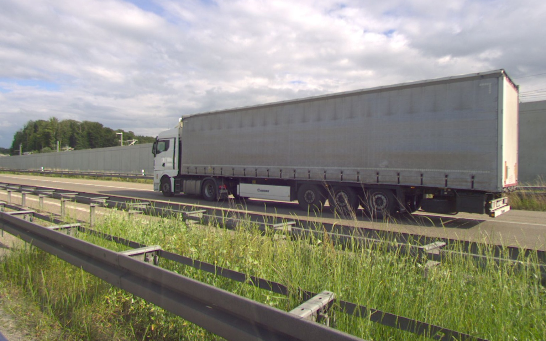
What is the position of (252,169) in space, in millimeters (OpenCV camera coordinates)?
(-809, -65, 14163)

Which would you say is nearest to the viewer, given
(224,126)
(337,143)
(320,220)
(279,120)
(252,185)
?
(320,220)

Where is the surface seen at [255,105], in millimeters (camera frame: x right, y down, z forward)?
(-729, -2568, 14219)

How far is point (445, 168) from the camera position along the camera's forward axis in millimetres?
9464

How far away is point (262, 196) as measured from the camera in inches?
592

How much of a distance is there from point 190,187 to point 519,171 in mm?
13090

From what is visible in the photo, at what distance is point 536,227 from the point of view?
9.39 meters

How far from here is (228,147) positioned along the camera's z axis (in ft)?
50.0

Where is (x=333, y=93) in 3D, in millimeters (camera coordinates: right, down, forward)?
(2009, -2501, 11766)

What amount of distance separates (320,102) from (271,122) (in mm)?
2297

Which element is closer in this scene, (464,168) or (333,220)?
(464,168)

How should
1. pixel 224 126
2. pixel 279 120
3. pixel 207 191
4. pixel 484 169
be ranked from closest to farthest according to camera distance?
pixel 484 169 < pixel 279 120 < pixel 224 126 < pixel 207 191

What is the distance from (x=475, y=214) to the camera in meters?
10.8

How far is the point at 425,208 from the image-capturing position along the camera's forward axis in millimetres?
11829

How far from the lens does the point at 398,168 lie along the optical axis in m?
10.4

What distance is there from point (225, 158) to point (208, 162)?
2.09 m

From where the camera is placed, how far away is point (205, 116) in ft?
54.6

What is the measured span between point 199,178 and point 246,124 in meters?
3.85

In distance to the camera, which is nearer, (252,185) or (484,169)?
(484,169)

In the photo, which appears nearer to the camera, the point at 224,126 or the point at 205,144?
the point at 224,126

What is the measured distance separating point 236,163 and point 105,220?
6.06 metres

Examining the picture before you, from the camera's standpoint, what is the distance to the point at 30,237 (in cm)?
739

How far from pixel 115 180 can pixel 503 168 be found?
4190cm
